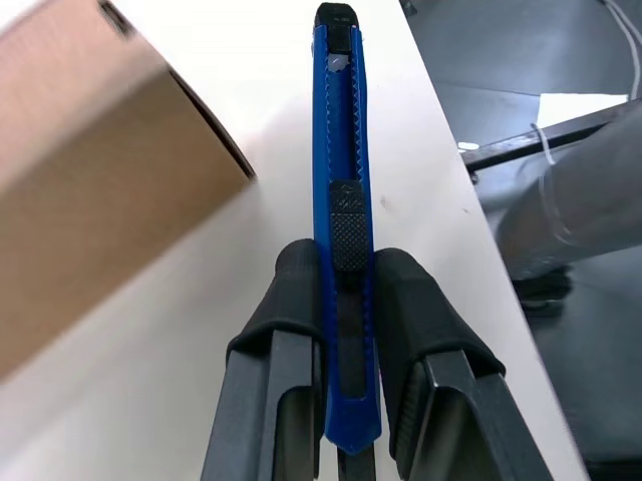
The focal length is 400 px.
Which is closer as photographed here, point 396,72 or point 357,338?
point 357,338

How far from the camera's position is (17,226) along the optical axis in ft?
0.376

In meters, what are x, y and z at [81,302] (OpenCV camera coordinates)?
(-0.094, 0.024, 0.154)

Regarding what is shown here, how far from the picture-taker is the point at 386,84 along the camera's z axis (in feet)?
0.594

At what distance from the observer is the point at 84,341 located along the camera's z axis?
0.539ft

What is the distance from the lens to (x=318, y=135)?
10.8cm

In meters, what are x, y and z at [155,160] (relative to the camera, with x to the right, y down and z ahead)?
(-0.052, -0.026, 0.124)

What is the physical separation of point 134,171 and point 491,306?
0.391 ft

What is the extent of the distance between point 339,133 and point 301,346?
2.71 inches

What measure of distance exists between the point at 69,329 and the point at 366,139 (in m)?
0.144

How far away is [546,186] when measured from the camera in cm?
35.3

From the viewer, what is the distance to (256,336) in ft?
0.209

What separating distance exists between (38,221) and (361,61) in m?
0.108

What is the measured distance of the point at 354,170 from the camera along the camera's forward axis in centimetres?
10.7

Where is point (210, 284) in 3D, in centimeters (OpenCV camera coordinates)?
(-4.4, 1.7, 15.7)

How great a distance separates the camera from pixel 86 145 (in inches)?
4.36

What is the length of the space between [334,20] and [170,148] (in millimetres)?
64

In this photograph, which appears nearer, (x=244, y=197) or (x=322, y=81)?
(x=322, y=81)

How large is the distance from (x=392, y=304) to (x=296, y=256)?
26 mm

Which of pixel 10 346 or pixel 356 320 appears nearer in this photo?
pixel 356 320

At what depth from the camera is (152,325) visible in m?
0.157
